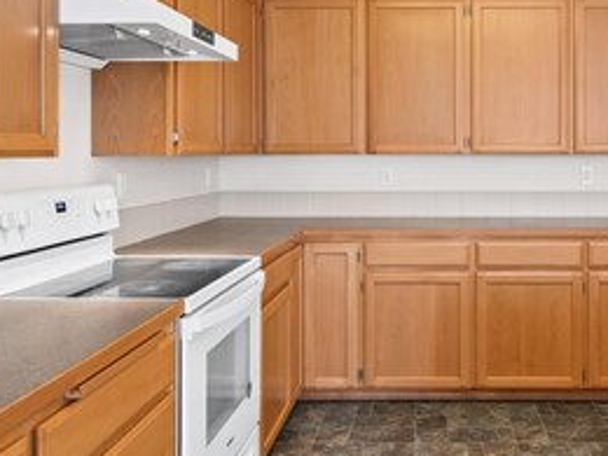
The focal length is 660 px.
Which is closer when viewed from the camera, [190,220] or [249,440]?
[249,440]

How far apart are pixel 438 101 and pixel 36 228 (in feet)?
6.98

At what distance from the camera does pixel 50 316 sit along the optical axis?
1.73m

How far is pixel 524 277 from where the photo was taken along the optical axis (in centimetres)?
325

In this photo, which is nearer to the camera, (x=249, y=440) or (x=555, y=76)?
(x=249, y=440)

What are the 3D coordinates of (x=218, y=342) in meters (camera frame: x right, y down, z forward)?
(-0.24, 0.34, 2.16)

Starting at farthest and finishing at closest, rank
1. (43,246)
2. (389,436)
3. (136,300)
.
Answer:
(389,436) → (43,246) → (136,300)

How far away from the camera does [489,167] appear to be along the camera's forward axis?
376cm

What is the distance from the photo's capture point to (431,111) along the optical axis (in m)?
3.51

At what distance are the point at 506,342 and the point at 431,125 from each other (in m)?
1.21

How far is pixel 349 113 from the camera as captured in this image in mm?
3598

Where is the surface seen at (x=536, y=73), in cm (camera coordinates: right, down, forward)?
(127, -84, 336)

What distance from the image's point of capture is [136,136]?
2.66 m

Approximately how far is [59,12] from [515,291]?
2411 millimetres

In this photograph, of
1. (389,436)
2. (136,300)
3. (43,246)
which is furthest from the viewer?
(389,436)

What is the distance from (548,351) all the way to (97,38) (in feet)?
8.20

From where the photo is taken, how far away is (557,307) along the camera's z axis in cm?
324

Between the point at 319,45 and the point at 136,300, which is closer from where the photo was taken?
the point at 136,300

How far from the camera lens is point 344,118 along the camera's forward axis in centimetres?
361

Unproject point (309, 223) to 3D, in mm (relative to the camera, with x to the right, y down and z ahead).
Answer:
(56, -39, 3670)

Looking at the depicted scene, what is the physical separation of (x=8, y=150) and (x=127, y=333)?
50cm

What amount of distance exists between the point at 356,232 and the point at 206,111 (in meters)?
0.97

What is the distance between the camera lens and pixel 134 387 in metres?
1.64
